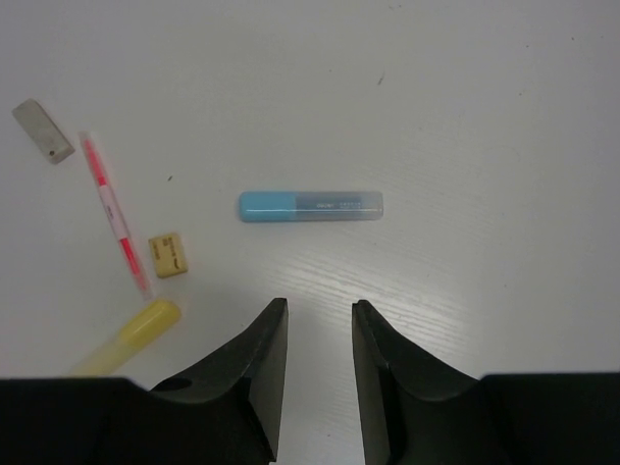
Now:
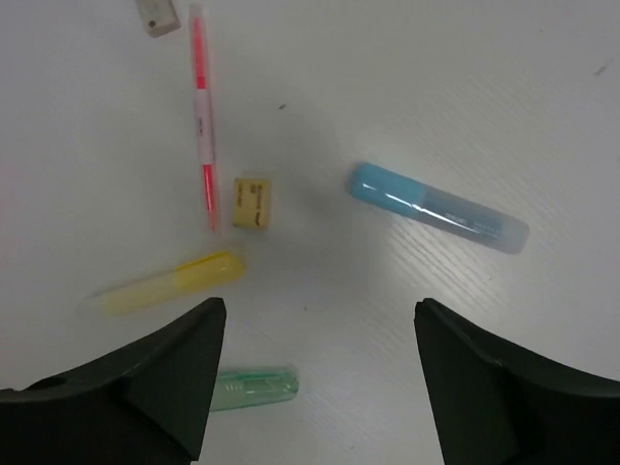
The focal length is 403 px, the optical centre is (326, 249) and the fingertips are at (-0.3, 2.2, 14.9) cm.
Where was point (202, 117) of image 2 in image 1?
[110, 204]
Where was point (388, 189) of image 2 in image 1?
[267, 205]
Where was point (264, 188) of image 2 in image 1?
[174, 238]
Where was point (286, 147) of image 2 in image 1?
[181, 204]
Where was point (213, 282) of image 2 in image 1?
[156, 330]
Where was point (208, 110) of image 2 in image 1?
[113, 198]
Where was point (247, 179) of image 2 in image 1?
[158, 237]
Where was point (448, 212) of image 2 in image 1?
[318, 203]
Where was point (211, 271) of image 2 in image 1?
[150, 320]
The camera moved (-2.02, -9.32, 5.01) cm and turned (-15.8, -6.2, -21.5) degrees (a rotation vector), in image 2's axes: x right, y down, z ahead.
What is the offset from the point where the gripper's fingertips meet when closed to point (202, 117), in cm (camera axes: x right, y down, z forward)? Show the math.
Same point in image 1: (110, 204)
Lens distortion: small
Without the rotation = (110, 204) rotated by (15.8, 6.2, 21.5) degrees = (198, 18)
Parallax in y = 18 - 117 = -99 px
Pixels from centre = 18 - 249 = -231 px
Depth = (focal length · move down - pixels from centre · move ahead) / parallax = (403 · (-9.32) - (-231) · 5.01) / (-99) = (-3755.96 - (-1157.31)) / (-99) = -2598.65 / (-99) = 26.2 cm
Right of the camera = (x - centre x) · depth / focal length = (202 - 326) · 26.2 / 403 = -8.1 cm
Down from the camera = (y - centre y) · depth / focal length = (117 - 249) · 26.2 / 403 = -8.6 cm
Offset = (right, down, depth) - fingertips = (-8.1, -8.6, 26.2) - (-0.3, 2.2, 14.9) = (-7.8, -10.8, 11.3) cm
Between the fingers? no
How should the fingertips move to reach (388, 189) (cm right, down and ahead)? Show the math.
Same point in image 1: (267, 205)
Lens distortion: small
Without the rotation = (267, 205) rotated by (15.8, 6.2, 21.5) degrees = (351, 77)
Parallax in y = 77 - 189 = -112 px
Pixels from centre = 77 - 249 = -172 px
Depth = (focal length · move down - pixels from centre · move ahead) / parallax = (403 · (-9.32) - (-172) · 5.01) / (-112) = (-3755.96 - (-861.72)) / (-112) = -2894.24 / (-112) = 25.8 cm
Right of the camera = (x - centre x) · depth / focal length = (388 - 326) · 25.8 / 403 = 4.0 cm
Down from the camera = (y - centre y) · depth / focal length = (189 - 249) · 25.8 / 403 = -3.8 cm
Offset = (right, down, depth) - fingertips = (4.0, -3.8, 25.8) - (-0.3, 2.2, 14.9) = (4.3, -6.0, 10.9) cm
Between the fingers? no
